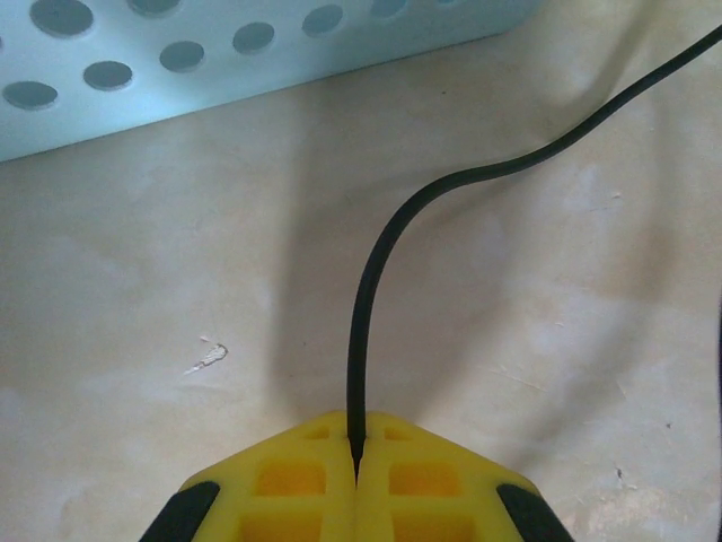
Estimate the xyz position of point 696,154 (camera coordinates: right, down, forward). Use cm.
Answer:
(9.1, -3.2, 11.7)

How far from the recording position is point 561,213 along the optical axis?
4.35 inches

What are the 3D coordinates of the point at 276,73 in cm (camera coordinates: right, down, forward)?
(-1.8, -4.8, 10.5)

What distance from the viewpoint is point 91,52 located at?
3.07 inches

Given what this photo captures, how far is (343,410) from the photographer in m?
0.097

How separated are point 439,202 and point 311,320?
1.66 inches

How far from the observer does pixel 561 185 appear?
0.368 ft

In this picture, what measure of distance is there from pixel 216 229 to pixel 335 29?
5.2cm

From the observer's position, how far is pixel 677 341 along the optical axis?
0.344ft

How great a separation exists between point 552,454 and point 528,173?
67 mm

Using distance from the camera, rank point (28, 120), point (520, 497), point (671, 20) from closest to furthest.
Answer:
point (520, 497) → point (28, 120) → point (671, 20)

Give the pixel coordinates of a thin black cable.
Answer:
(372, 283)

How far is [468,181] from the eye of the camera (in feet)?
0.360

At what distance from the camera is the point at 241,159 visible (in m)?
0.108

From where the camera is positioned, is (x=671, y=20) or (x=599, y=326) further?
(x=671, y=20)

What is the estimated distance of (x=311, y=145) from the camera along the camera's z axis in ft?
0.362

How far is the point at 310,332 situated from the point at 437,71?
0.076 m

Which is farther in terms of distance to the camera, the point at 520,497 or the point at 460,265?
the point at 460,265
